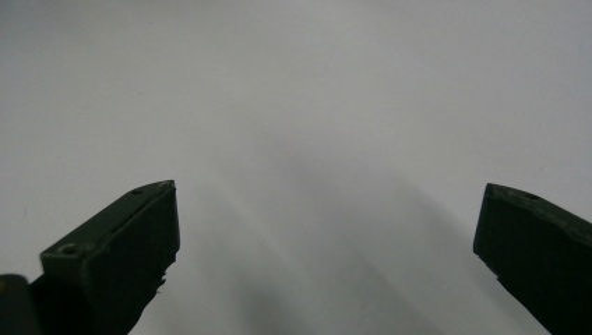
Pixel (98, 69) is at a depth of 193 mm.
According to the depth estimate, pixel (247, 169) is 153 mm from the camera.
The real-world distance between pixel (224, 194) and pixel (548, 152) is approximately 174 mm.
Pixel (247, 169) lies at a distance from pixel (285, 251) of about 46 mm.
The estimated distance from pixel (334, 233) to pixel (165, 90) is 132 mm.
